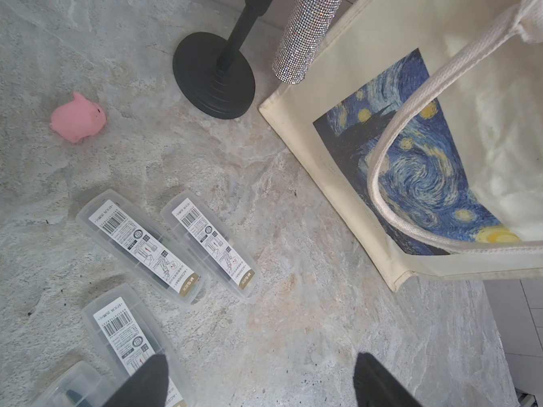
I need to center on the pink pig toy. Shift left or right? left
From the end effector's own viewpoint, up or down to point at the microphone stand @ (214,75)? up
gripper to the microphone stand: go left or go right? left
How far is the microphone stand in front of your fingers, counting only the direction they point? around 12.6 in
